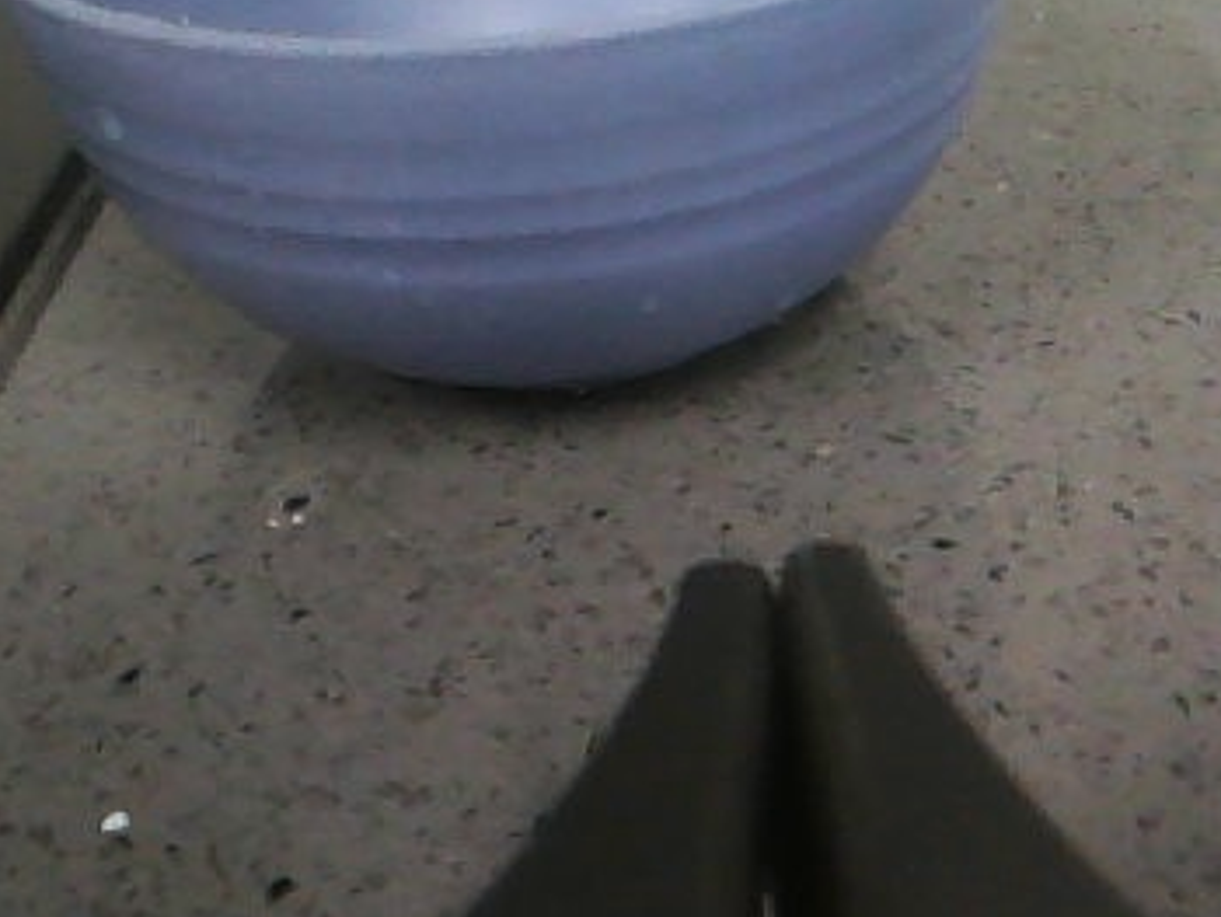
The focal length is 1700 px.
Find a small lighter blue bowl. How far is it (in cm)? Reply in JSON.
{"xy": [504, 40], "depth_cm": 19.1}
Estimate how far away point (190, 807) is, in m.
0.19
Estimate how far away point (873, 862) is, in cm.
7.7
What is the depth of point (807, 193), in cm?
21.9
